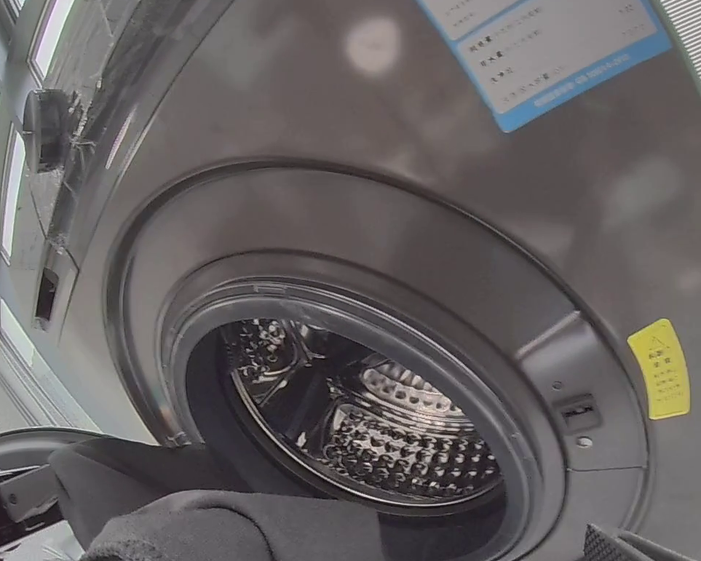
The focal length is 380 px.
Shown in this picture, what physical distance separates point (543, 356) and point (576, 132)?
101 mm

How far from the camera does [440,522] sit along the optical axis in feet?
1.067

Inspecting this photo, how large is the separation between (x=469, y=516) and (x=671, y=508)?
7.75 inches

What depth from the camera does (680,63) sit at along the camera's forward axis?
0.089m

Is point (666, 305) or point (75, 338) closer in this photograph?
point (666, 305)

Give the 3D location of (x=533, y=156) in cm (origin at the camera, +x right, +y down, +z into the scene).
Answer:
(6.4, -4.6, 12.4)

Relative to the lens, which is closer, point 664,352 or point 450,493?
point 664,352

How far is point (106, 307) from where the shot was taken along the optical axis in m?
0.297

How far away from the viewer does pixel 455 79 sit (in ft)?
0.413

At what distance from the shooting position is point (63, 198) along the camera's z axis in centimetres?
24.6

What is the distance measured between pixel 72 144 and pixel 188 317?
140mm

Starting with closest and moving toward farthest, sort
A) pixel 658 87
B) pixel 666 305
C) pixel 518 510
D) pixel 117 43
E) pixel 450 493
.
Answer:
pixel 658 87
pixel 666 305
pixel 117 43
pixel 518 510
pixel 450 493

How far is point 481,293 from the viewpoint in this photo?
16.2 cm

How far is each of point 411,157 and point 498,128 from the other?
0.035 metres

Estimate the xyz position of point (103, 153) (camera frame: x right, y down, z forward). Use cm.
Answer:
(-15.2, -8.1, 21.3)

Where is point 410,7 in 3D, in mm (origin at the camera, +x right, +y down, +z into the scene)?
(18, -99, 121)

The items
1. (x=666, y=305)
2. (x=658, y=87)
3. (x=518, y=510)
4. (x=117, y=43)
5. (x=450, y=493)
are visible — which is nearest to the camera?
(x=658, y=87)

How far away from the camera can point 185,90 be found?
0.173 m

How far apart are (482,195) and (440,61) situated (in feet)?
0.169

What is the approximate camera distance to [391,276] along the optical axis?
0.598ft

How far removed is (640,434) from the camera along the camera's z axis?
5.72 inches

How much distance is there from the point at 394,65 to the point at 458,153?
4.1 cm

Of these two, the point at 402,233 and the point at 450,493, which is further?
the point at 450,493
